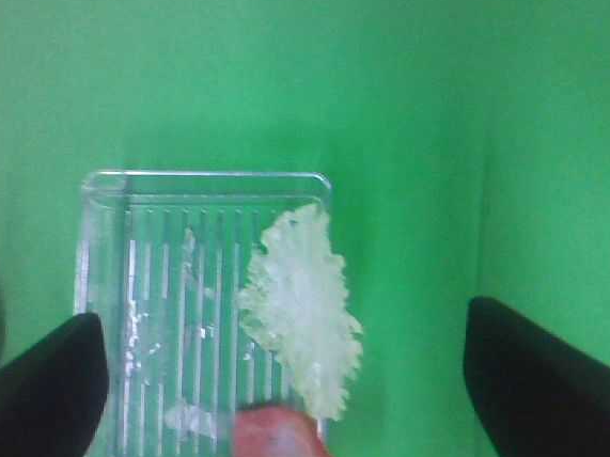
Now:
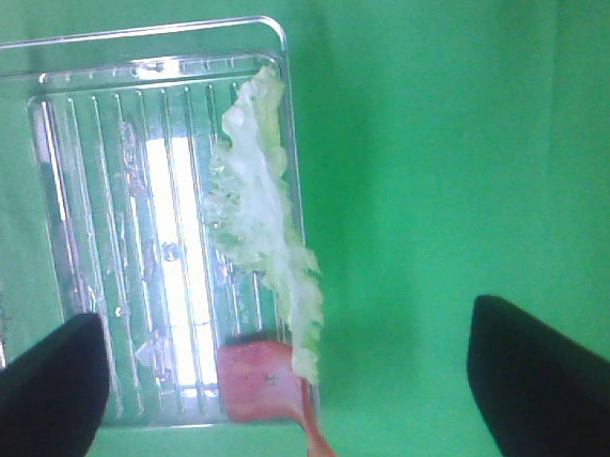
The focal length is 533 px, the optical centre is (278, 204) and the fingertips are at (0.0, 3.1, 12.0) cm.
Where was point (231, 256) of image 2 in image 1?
[255, 336]
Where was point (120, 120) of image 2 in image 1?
[185, 228]
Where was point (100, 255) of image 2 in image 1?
[150, 331]
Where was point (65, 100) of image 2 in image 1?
[146, 211]
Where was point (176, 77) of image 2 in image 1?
[232, 201]
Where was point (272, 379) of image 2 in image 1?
[275, 439]
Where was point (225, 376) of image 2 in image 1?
[238, 436]
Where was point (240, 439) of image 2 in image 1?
out of view
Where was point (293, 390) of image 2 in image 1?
[292, 447]
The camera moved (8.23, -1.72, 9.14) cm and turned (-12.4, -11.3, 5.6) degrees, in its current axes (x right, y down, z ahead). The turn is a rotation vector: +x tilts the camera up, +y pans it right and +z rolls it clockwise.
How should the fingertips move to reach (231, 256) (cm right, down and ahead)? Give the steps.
In image 1: (255, 336)
Lens distortion: small
With the camera's turn undone = (255, 336) rotated by (12.4, 11.3, -5.6) degrees = (367, 215)
Disparity in x = 367 - 231 = 136 px
Pixels from centre = 367 - 278 = 89 px
Depth = (focal length * move right - pixels from centre * move ahead) / disparity = (533 * 8.23 - 89 * 9.14) / 136 = (4386.59 - 813.46) / 136 = 3573.13 / 136 = 26.3 cm
Right of the camera = (x - centre x) * depth / focal length = (231 - 278) * 26.3 / 533 = -2.3 cm
Down from the camera = (y - centre y) * depth / focal length = (256 - 204) * 26.3 / 533 = 2.6 cm
Offset = (right, down, depth) - fingertips = (-2.3, 2.6, 26.3) - (0.0, 3.1, 12.0) = (-2.3, -0.5, 14.3) cm
Is that point where the fingertips would close? no
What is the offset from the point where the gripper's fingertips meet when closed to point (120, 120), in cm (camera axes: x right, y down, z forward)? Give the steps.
In image 1: (185, 228)
Lens distortion: small
With the camera's turn undone = (185, 228) rotated by (12.4, 11.3, -5.6) degrees = (288, 116)
Disparity in x = 288 - 120 = 168 px
Pixels from centre = 288 - 278 = 10 px
Depth = (focal length * move right - pixels from centre * move ahead) / disparity = (533 * 8.23 - 10 * 9.14) / 168 = (4386.59 - 91.4) / 168 = 4295.19 / 168 = 25.6 cm
Right of the camera = (x - centre x) * depth / focal length = (120 - 278) * 25.6 / 533 = -7.6 cm
Down from the camera = (y - centre y) * depth / focal length = (120 - 204) * 25.6 / 533 = -4.0 cm
Offset = (right, down, depth) - fingertips = (-7.6, -4.0, 25.6) - (0.0, 3.1, 12.0) = (-7.6, -7.1, 13.6) cm
Is that point where the fingertips would close? no
